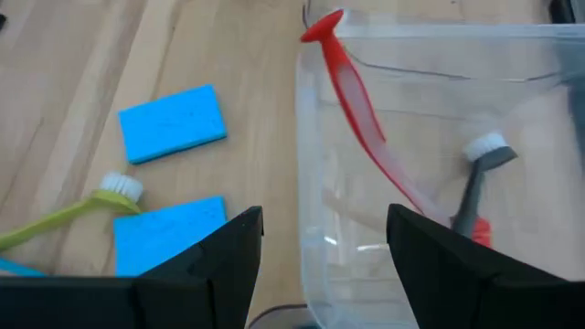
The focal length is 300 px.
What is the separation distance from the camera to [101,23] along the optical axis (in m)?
0.38

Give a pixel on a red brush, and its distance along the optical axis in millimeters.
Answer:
(352, 91), 191 millimeters

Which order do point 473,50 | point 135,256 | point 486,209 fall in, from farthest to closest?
point 473,50, point 486,209, point 135,256

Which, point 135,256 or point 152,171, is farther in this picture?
point 152,171

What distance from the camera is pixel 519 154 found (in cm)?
32.5

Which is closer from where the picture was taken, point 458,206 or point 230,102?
point 458,206

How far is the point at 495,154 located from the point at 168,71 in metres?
0.37

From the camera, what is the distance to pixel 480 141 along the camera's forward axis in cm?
30.5

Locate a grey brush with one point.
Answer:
(473, 186)

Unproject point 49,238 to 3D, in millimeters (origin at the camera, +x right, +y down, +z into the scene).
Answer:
(-237, 70, 284)

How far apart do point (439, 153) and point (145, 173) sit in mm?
317

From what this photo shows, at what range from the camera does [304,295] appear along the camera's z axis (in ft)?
0.90

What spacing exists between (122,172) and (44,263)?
0.11 m

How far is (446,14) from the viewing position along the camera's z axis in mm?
393

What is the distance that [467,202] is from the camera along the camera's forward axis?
28.8cm

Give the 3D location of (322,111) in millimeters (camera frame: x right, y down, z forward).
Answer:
(33, -62, 338)

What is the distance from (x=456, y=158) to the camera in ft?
1.06

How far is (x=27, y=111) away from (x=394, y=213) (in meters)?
0.41

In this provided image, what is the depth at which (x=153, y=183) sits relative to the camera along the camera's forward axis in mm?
306
